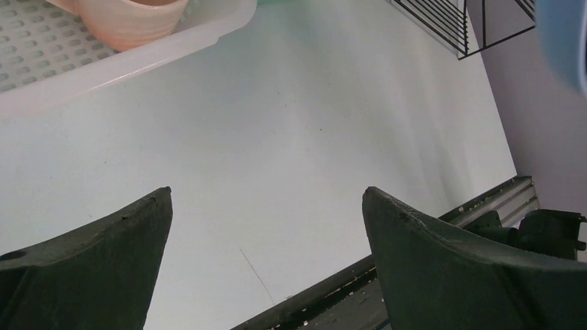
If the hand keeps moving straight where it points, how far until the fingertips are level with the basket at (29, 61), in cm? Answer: 15.0 centimeters.
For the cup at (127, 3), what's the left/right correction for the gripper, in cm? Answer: Left 9.9 centimeters.
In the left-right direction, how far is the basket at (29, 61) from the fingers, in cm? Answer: Left 19.9 centimeters.
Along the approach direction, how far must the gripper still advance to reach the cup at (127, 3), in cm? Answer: 14.5 centimeters.
